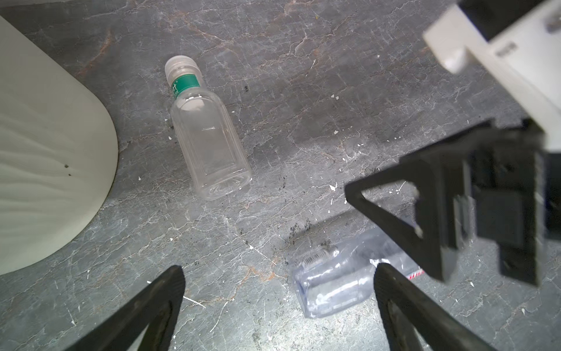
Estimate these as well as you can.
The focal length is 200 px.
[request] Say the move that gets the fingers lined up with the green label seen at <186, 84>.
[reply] The gripper is lined up with the green label seen at <186, 84> once it moves 4.1 inches left and 2.6 inches up.
